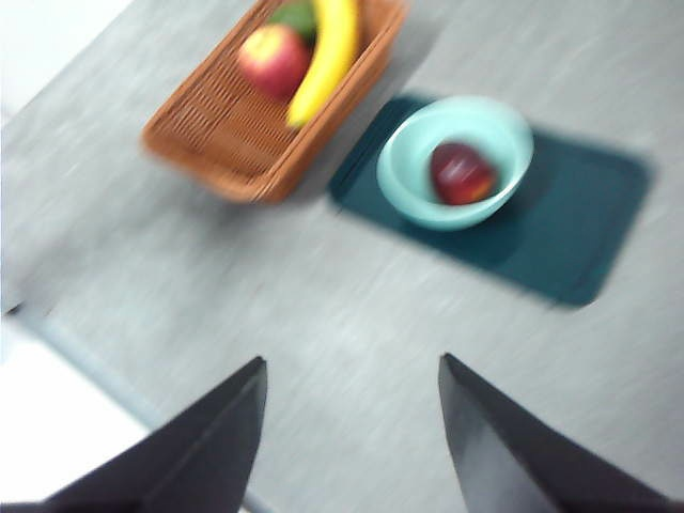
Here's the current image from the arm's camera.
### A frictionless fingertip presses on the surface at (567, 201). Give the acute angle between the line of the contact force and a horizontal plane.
89°

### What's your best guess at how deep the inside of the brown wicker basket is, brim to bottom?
5cm

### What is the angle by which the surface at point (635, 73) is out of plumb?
90°

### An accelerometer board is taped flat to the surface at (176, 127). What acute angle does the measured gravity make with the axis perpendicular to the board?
69°

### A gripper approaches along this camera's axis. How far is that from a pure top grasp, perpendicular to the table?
32°

